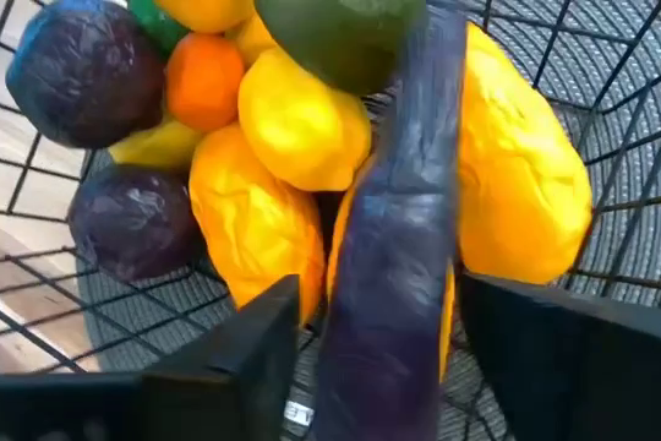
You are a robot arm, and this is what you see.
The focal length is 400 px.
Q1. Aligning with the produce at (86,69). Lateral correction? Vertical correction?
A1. Left: 11.4 cm, then up: 5.8 cm

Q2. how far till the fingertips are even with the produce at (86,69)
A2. 7.1 cm

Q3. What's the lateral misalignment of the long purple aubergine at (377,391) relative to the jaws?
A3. Left: 0.2 cm

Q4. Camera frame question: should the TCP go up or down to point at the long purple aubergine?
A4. Down

